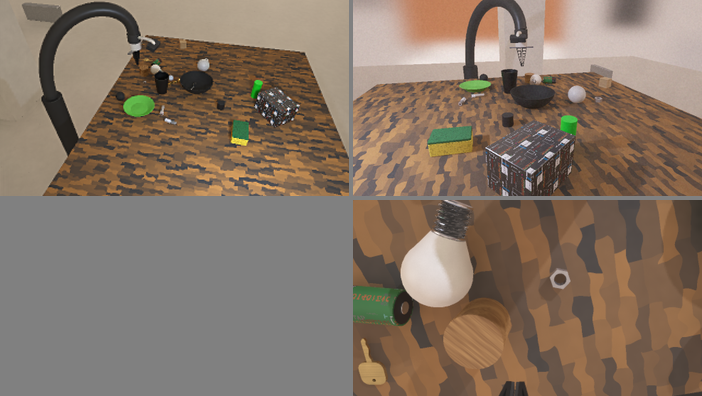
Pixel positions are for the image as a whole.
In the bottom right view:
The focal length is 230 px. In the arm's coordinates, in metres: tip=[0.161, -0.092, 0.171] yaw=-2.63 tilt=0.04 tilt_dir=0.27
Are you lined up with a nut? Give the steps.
Nut: pixel (563, 283)
Going straight down, the gripper lands at: (524, 332)
Gap right in the picture ≈ 0.036 m
Gap up in the picture ≈ 0.053 m
Picture right, in the arm's axes = (cos(yaw), sin(yaw)) = (cos(-2.63), sin(-2.63)) = (-0.872, -0.490)
Picture up, in the arm's axes = (-sin(yaw), cos(yaw)) = (0.490, -0.872)
Move = gap right × picture right + gap up × picture up = 0.036 × (-0.872, -0.490) + 0.053 × (0.490, -0.872) = (-0.005, -0.064) m
New position = tip + move = (0.161, -0.092) + (-0.005, -0.064) = (0.156, -0.156) m
Distance to move = √((-0.005)² + (-0.064)²) = 0.064 m
Lined up (within 0.02 m)? 0.064 ≥ 0.02, so no
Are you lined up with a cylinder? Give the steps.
Cylinder: pixel (477, 333)
Going straight down, the gripper lands at: (524, 332)
Gap right in the picture ≈ -0.034 m
Gap up in the picture ≈ 0.019 m
Picture right, in the arm's axes = (cos(yaw), sin(yaw)) = (cos(-2.63), sin(-2.63)) = (-0.872, -0.490)
Picture up, in the arm's axes = (-sin(yaw), cos(yaw)) = (0.490, -0.872)
Move = gap right × picture right + gap up × picture up = -0.034 × (-0.872, -0.490) + 0.019 × (0.490, -0.872) = (0.039, 0.000) m
New position = tip + move = (0.161, -0.092) + (0.039, 0.000) = (0.200, -0.092) m
Distance to move = √(0.039² + 0.000²) = 0.039 m
Lined up (within 0.02 m)? 0.039 ≥ 0.02, so no
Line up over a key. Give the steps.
Key: pixel (371, 367)
Going straight down, the gripper lands at: (524, 332)
Gap right in the picture ≈ -0.160 m
Gap up in the picture ≈ -0.046 m
Picture right, in the arm's axes = (cos(yaw), sin(yaw)) = (cos(-2.63), sin(-2.63)) = (-0.872, -0.490)
Picture up, in the arm's axes = (-sin(yaw), cos(yaw)) = (0.490, -0.872)
Move = gap right × picture right + gap up × picture up = -0.160 × (-0.872, -0.490) + (-0.046) × (0.490, -0.872) = (0.117, 0.119) m
New position = tip + move = (0.161, -0.092) + (0.117, 0.119) = (0.278, 0.027) m
Distance to move = √(0.117² + 0.119²) = 0.167 m
Lined up to begin with (within 0.02 m)? 0.167 ≥ 0.02, so no
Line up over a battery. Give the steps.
Battery: pixel (367, 304)
Going straight down, the gripper lands at: (524, 332)
Gap right in the picture ≈ -0.129 m
Gap up in the picture ≈ 0.036 m
Picture right, in the arm's axes = (cos(yaw), sin(yaw)) = (cos(-2.63), sin(-2.63)) = (-0.872, -0.490)
Picture up, in the arm's axes = (-sin(yaw), cos(yaw)) = (0.490, -0.872)
Move = gap right × picture right + gap up × picture up = -0.129 × (-0.872, -0.490) + 0.036 × (0.490, -0.872) = (0.130, 0.032) m
New position = tip + move = (0.161, -0.092) + (0.130, 0.032) = (0.291, -0.060) m
Distance to move = √(0.130² + 0.032²) = 0.134 m
Lined up to begin with (within 0.02 m)? 0.134 ≥ 0.02, so no
